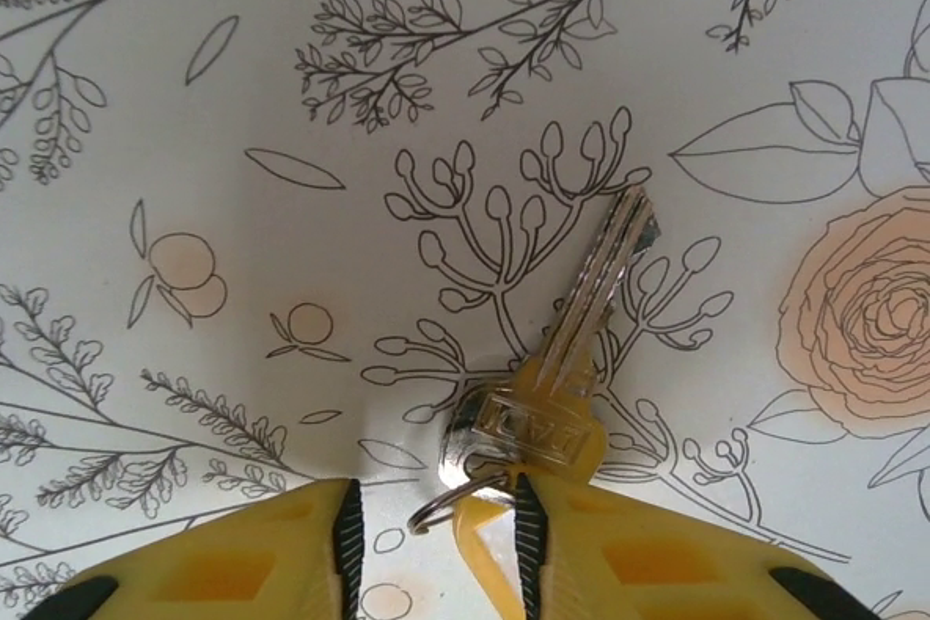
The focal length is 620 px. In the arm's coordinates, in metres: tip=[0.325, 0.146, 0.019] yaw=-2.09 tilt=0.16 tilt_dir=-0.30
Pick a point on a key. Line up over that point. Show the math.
Key: at (530, 419)
Where the gripper would land: (440, 477)
Gap right in the image ≈ 0.014 m
Gap up in the image ≈ 0.012 m
Image right, in the arm's axes = (cos(yaw), sin(yaw)) = (cos(-2.09), sin(-2.09)) = (-0.496, -0.868)
Image up, in the arm's axes = (-sin(yaw), cos(yaw)) = (0.868, -0.496)
Move = gap right × image right + gap up × image up = 0.014 × (-0.496, -0.868) + 0.012 × (0.868, -0.496) = (0.003, -0.018) m
New position = tip + move = (0.325, 0.146) + (0.003, -0.018) = (0.328, 0.128) m
Length of the move = √(0.003² + (-0.018)²) = 0.018 m
Lined up before the move (within 0.02 m)? 0.018 < 0.02, so yes
